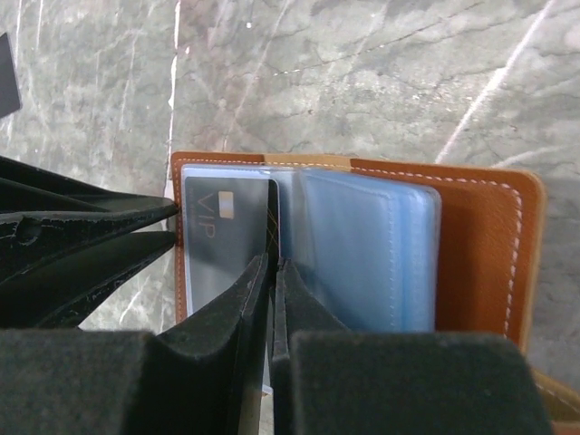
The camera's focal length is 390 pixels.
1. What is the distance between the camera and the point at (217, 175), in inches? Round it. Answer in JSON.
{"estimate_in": 6}
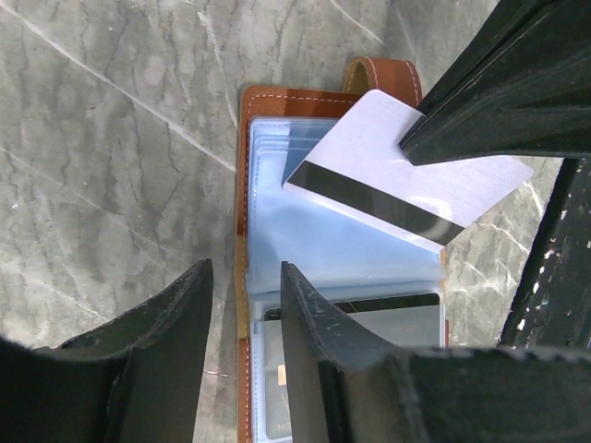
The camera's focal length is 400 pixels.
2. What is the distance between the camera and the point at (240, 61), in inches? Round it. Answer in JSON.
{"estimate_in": 6}
